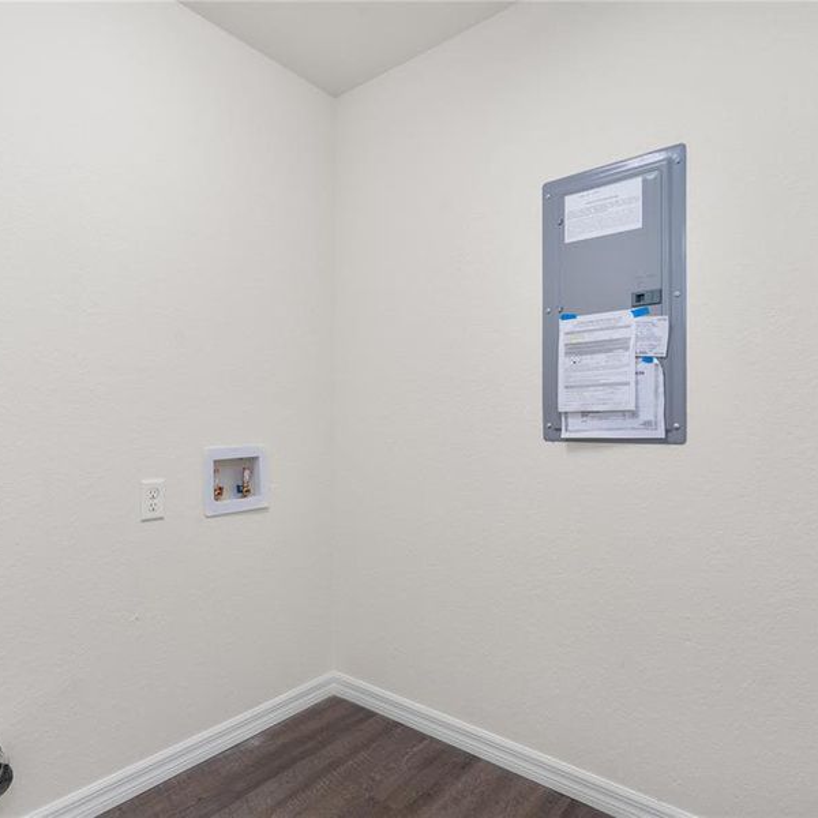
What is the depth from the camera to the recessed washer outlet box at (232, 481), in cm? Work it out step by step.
Opposite edges: (235, 446), (235, 513)
Actual span across the view: about 23.1 cm
Span in the image = 513 - 446 = 67 px
Focal length: about 580 px
Depth = focal length * actual span / span in the image = 580 * 23.1 / 67 = 200.0 cm
